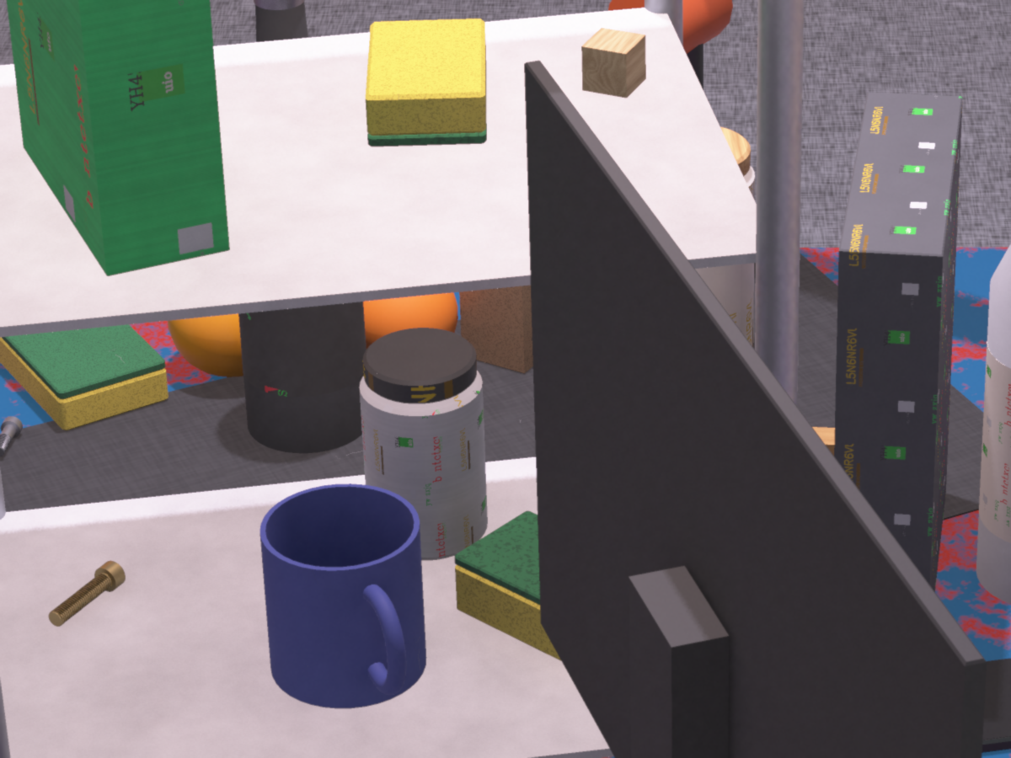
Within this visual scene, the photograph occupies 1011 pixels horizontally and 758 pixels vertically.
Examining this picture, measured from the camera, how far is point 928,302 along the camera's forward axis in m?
1.73

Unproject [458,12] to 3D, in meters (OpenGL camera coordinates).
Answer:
(-0.061, 0.475, -4.379)

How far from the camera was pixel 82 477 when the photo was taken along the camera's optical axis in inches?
80.49

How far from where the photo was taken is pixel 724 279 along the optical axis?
6.841 feet

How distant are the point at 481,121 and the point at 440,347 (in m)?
0.20

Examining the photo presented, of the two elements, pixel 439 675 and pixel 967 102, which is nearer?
pixel 439 675

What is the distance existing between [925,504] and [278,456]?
1.479ft

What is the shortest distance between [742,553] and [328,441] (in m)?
0.73

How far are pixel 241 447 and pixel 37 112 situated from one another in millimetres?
403

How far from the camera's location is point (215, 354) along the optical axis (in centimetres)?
210.5

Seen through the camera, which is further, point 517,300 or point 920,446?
point 517,300

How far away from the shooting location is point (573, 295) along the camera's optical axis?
1545 millimetres

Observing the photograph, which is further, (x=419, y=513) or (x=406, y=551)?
(x=419, y=513)

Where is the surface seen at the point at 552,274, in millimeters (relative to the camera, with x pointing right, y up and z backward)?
(22, 48, -1575)

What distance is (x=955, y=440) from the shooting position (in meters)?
2.05

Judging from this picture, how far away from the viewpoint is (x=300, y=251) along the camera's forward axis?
5.454ft

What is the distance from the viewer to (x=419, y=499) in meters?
1.92
